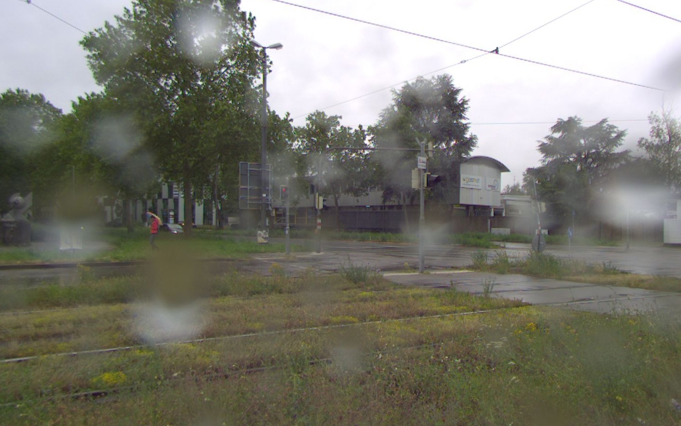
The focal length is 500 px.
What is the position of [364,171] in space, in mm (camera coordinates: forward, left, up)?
(56919, -2881, 4519)

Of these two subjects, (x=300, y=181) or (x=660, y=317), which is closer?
(x=660, y=317)

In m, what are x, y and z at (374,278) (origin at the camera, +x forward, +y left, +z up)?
(11.85, -0.83, -1.50)

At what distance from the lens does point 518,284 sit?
1113cm

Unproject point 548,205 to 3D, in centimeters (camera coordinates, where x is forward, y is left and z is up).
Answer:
(4993, -2141, 71)

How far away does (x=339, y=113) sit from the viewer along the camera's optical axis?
57.6m

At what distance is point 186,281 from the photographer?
33.6ft

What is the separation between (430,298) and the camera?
879cm

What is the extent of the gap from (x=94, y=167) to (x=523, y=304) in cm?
3375

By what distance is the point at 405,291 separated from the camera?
30.7 feet

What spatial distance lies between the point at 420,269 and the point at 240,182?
17.2 meters

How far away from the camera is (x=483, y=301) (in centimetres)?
874

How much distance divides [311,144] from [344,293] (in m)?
48.8

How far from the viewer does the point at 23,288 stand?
881 centimetres

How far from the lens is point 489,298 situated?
8.96 m

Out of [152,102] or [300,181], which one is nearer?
[152,102]

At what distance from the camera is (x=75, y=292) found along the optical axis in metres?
8.98

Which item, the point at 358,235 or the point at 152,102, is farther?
the point at 358,235

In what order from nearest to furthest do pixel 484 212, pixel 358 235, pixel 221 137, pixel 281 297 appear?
pixel 281 297, pixel 221 137, pixel 358 235, pixel 484 212

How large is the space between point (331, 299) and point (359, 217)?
6261 centimetres

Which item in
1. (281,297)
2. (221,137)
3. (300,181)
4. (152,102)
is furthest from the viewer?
(300,181)

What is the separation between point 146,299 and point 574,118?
79.0 m

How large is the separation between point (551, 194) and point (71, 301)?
48490mm
